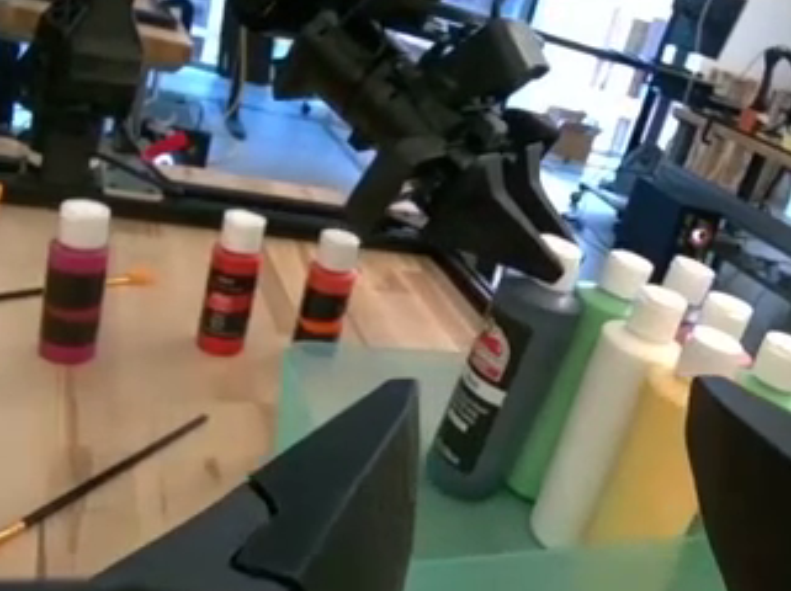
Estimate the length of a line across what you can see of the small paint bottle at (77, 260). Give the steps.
Actual size ≈ 10.4 cm
Edges: (65, 364), (85, 200)
Size in the image = sqrt((85 - 65)^2 + (364 - 200)^2) = 165 px
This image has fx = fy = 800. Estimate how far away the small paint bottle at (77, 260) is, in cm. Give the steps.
Depth = focal length * actual size / size in the image = 800 * 10.4 / 165 = 50.4 cm
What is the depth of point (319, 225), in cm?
81.2
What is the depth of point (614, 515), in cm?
42.5
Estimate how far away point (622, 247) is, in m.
3.787
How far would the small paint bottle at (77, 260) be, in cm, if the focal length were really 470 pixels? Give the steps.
Depth = focal length * actual size / size in the image = 470 * 10.4 / 165 = 29.6 cm
